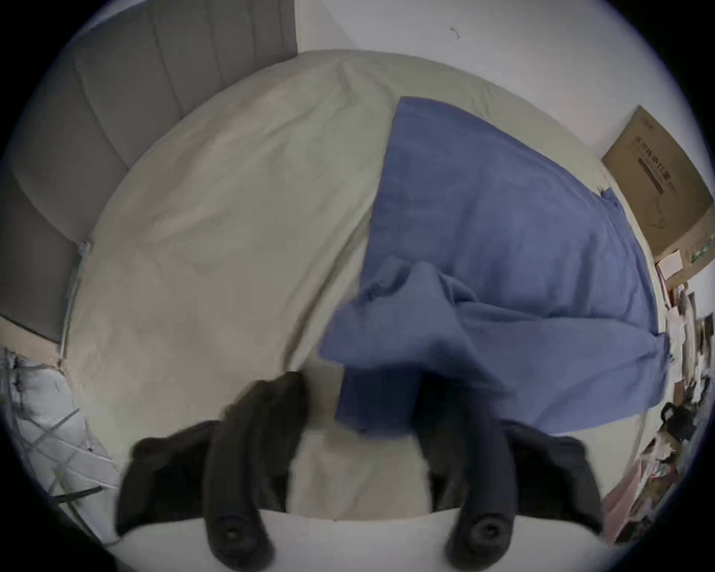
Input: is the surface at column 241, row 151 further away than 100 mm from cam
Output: Yes.
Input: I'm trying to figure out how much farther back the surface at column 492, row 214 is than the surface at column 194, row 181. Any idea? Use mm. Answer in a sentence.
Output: Relative to the camera, the surface at column 492, row 214 is deeper than the surface at column 194, row 181 by 33 mm.
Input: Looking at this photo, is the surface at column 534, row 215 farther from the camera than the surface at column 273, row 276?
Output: Yes.
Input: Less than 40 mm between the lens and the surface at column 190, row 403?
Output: No.
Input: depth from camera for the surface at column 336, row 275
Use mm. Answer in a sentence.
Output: Along the camera's viewing axis, the surface at column 336, row 275 is 113 mm out.
